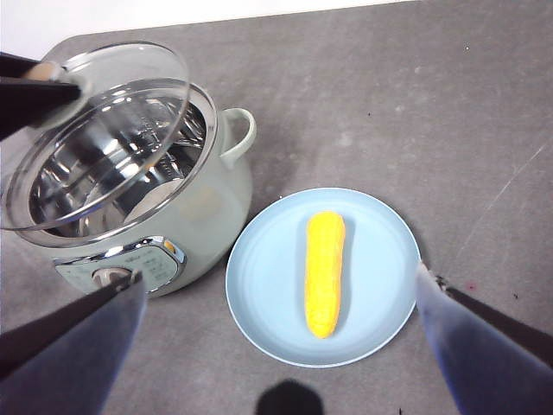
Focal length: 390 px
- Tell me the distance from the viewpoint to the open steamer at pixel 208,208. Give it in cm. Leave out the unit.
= 39.1
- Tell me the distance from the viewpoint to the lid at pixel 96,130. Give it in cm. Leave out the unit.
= 47.9
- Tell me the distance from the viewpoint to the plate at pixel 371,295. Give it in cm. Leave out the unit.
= 38.7
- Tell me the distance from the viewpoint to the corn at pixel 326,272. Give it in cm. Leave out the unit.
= 37.8
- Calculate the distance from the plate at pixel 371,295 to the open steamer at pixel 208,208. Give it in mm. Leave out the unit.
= 184
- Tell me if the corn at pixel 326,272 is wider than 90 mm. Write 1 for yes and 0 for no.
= 0
